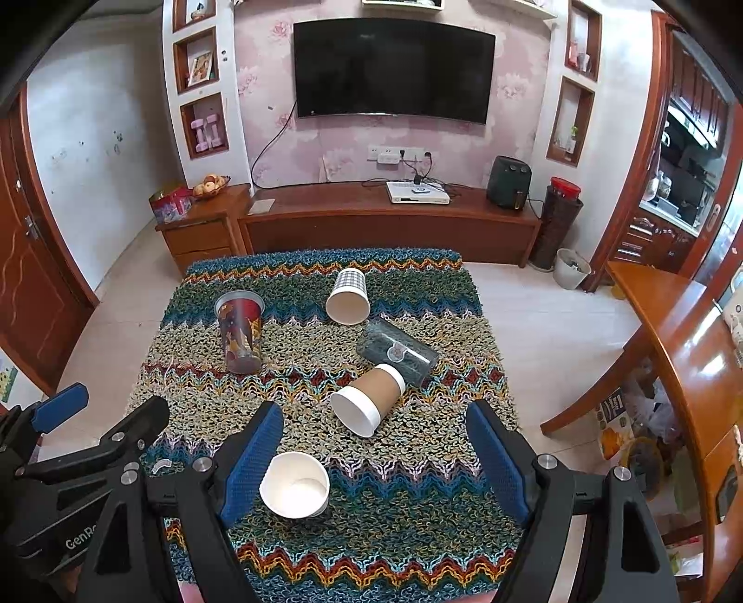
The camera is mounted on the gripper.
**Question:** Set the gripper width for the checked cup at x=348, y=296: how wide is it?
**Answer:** 71mm

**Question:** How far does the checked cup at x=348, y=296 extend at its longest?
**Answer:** 104mm

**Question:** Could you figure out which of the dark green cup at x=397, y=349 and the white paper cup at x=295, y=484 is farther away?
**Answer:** the dark green cup

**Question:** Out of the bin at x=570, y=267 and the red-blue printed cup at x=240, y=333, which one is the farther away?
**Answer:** the bin

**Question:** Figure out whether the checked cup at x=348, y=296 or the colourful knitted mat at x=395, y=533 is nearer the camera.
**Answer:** the colourful knitted mat

